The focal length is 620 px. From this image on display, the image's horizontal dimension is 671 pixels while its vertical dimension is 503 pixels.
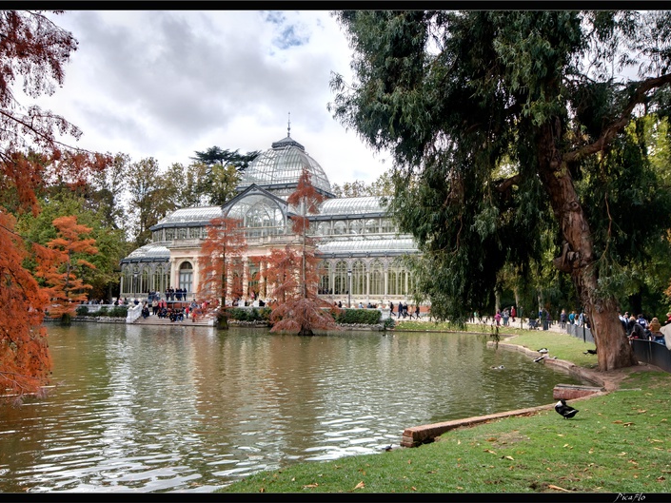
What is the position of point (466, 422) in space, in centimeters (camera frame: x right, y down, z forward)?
(184, 240, 874)

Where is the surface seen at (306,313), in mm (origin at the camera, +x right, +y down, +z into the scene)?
(-1378, 2978, 29850)

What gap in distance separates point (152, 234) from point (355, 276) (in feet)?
75.2

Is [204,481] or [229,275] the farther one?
[229,275]

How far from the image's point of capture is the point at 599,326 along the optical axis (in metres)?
13.5

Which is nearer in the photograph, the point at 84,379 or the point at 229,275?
the point at 84,379

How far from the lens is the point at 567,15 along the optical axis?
10.9 metres

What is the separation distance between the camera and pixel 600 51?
1202 centimetres

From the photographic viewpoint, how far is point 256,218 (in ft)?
168

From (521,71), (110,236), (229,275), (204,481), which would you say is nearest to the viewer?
(204,481)

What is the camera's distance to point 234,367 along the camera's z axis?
16.4 metres

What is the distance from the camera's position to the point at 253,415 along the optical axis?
10.1m

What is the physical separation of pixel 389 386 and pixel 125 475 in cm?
746

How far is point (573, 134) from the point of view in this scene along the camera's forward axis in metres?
13.5

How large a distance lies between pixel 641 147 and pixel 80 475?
40.5 ft

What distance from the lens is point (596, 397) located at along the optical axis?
1045cm

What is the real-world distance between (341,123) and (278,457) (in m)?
8.11

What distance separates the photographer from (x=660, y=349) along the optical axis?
43.2ft

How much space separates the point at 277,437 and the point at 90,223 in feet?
134

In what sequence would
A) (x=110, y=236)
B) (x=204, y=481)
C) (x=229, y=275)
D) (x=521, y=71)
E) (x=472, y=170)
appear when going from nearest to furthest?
(x=204, y=481) < (x=521, y=71) < (x=472, y=170) < (x=229, y=275) < (x=110, y=236)

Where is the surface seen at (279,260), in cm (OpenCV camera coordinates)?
(-289, 44, 3182)

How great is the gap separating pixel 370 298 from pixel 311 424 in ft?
117
